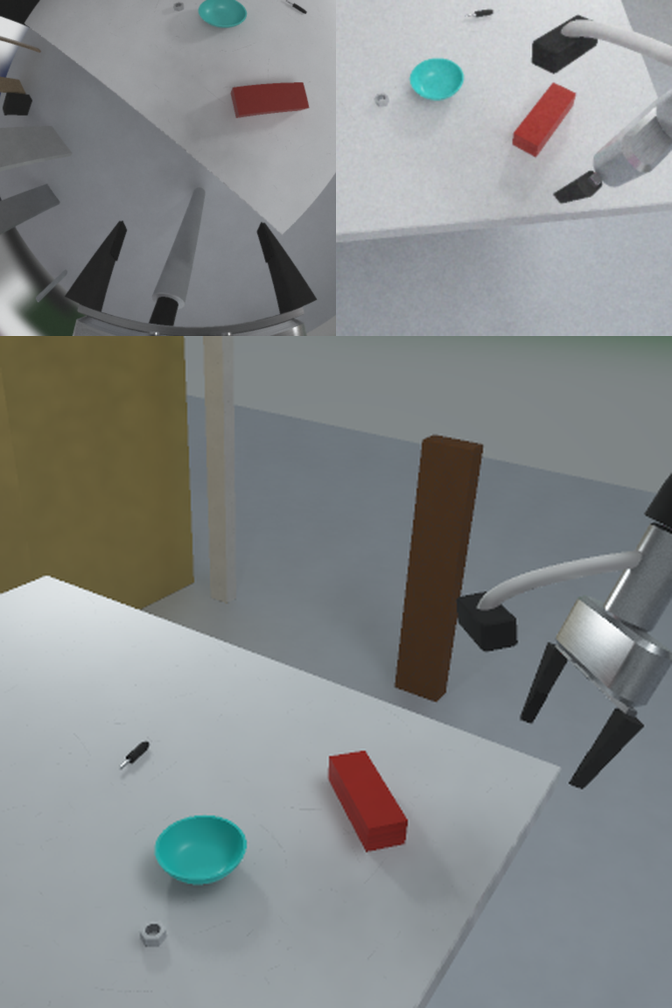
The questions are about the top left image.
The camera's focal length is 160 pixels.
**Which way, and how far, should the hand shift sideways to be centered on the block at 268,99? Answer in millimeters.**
108 mm to the right

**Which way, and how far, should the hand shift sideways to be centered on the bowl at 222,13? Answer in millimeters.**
55 mm to the right

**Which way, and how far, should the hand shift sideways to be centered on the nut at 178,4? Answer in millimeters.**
28 mm to the left

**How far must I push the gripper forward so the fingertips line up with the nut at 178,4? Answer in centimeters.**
~26.4 cm

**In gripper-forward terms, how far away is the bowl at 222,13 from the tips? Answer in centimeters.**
~24.3 cm

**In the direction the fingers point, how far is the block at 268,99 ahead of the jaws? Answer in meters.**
~0.144 m

